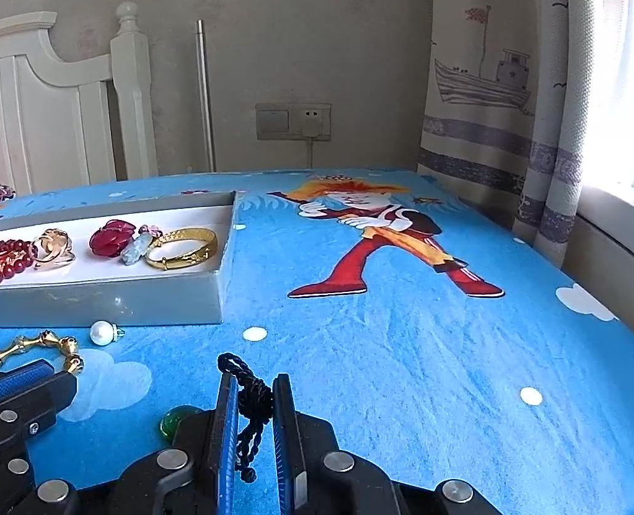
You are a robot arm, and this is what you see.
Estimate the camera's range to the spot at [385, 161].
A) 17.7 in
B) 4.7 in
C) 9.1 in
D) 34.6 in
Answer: D)
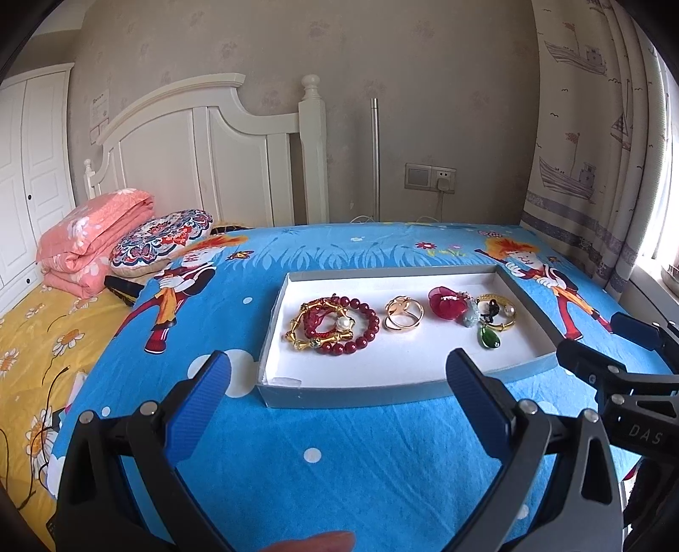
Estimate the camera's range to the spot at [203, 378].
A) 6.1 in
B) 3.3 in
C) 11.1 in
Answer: B)
